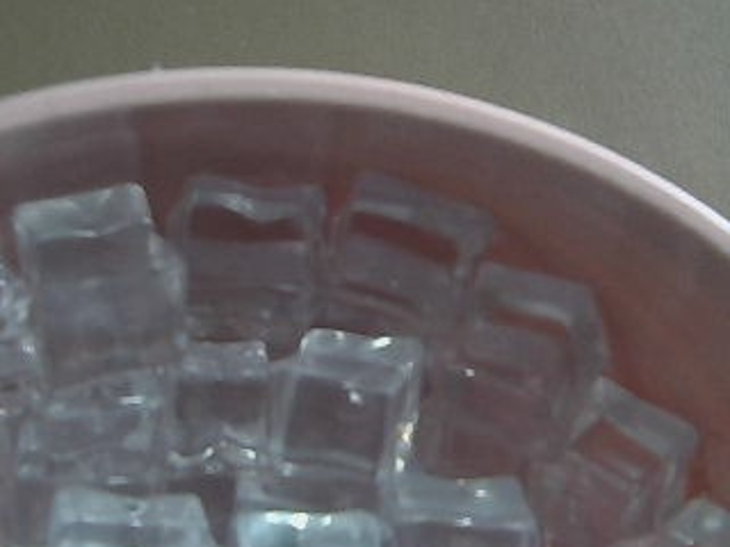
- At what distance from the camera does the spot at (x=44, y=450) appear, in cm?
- 16.6 cm
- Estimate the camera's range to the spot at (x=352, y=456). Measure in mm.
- 170 mm
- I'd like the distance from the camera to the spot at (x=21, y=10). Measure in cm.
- 20.3 cm
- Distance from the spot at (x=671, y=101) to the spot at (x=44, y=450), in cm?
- 14.6 cm
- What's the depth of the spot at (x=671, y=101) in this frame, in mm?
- 226 mm
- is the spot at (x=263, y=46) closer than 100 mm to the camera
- no
